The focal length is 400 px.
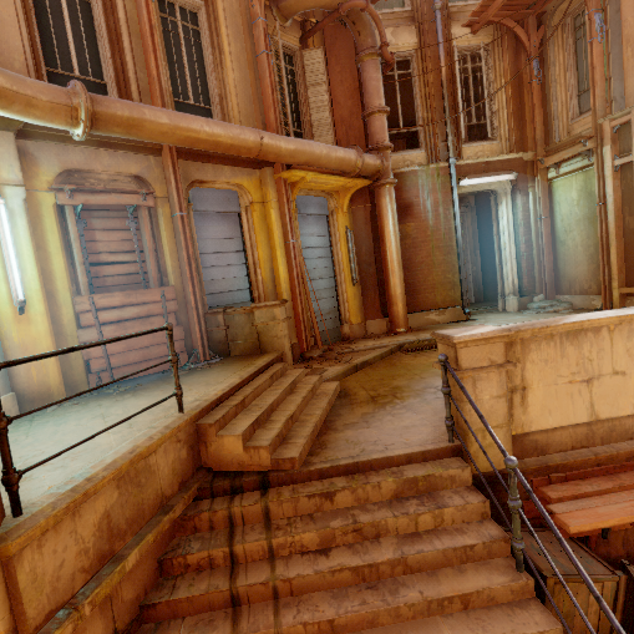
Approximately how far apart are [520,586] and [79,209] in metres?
7.26

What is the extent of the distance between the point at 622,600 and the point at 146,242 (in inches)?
297

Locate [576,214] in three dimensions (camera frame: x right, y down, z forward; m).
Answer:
(6.87, -2.71, 11.26)

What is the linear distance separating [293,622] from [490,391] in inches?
111

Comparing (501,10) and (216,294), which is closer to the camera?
(216,294)

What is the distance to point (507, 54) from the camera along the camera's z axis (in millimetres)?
11808

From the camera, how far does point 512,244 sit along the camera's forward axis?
40.6 ft

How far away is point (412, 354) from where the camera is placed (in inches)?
361

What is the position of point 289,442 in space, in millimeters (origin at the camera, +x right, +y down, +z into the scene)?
(-328, 1457, 4551)

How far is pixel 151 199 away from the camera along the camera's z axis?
6884mm

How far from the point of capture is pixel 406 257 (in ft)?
38.4

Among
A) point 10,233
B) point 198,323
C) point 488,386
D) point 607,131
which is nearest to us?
point 488,386

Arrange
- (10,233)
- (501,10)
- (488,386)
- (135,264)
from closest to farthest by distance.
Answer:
(488,386)
(10,233)
(135,264)
(501,10)

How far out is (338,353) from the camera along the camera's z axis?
9471mm

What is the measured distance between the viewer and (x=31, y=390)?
5.31 m

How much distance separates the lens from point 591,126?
10.3 meters

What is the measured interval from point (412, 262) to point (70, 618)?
35.6 ft

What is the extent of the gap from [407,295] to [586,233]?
4740 millimetres

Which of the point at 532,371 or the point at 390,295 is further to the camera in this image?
the point at 390,295

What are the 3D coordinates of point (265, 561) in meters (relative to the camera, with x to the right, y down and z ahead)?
(-0.48, 2.24, 3.57)

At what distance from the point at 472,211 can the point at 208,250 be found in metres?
10.2

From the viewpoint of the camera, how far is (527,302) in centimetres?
1242

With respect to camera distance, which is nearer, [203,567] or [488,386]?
[203,567]
